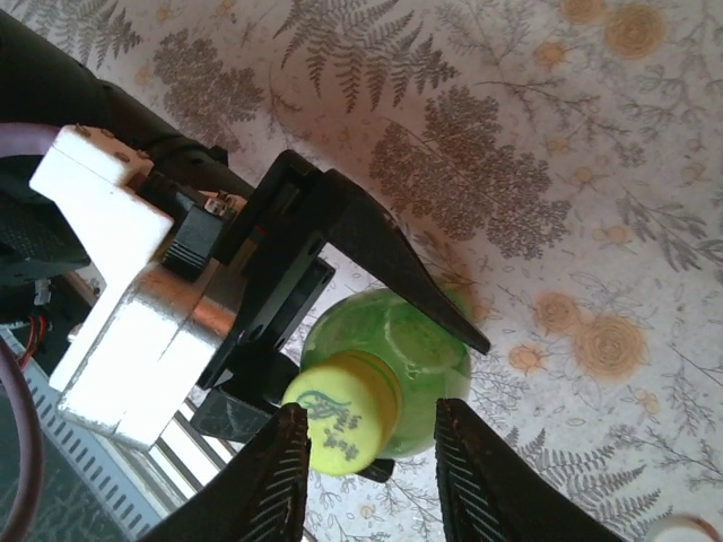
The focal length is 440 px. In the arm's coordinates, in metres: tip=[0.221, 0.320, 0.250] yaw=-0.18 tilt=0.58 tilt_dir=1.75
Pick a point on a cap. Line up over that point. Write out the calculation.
Cap: at (339, 414)
Spot straight below the gripper: (389, 402)
Offset right in the picture ≈ -0.013 m
Offset up in the picture ≈ -0.003 m
Picture right, in the arm's axes = (cos(yaw), sin(yaw)) = (cos(-0.18), sin(-0.18)) = (0.984, -0.179)
Picture up, in the arm's axes = (-sin(yaw), cos(yaw)) = (0.179, 0.984)
Move = offset right × picture right + offset up × picture up = -0.013 × (0.984, -0.179) + (-0.003) × (0.179, 0.984) = (-0.013, -0.001) m
Goal = tip + move = (0.221, 0.320) + (-0.013, -0.001) = (0.208, 0.319) m
Length of the move = √((-0.013)² + (-0.001)²) = 0.013 m
Lined up already (within 0.02 m)? 0.013 < 0.02, so yes
